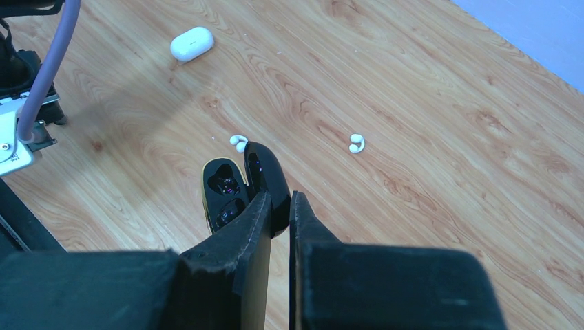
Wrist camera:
Query: Which of these is closer to the viewer: point (458, 140) or point (219, 192)? Answer in a sentence.
Result: The nearer one is point (219, 192).
Query: Find the depth of point (255, 272). Give it in inches. A rough figure will do. Tell me briefly.
Result: 4 inches, roughly.
Query: 8.8 inches: is point (36, 243) farther than that from the camera?
Result: Yes.
Query: Let me know the depth of point (541, 265). Give it in inches. A rough figure will do. Tell me briefly.
Result: Approximately 16 inches.
Query: So how far away from us is point (489, 68) in this picture? Give it in inches. A rough figure will do. Tell me briefly.
Result: 19 inches from the camera.
Query: what depth is point (441, 64) at
Give it in inches. A rough figure will do. Answer in a sentence.
Result: The depth is 19 inches.
Query: Length of the straight line joining point (36, 243) and point (219, 192)? Give it in inches. A rough figure will do. Answer in a sentence.
Result: My estimate is 15 inches.
Query: What is the Euclidean distance between point (541, 265) and point (441, 64)? Give it in inches. A rough figure will do. Tell me briefly.
Result: Just about 13 inches.
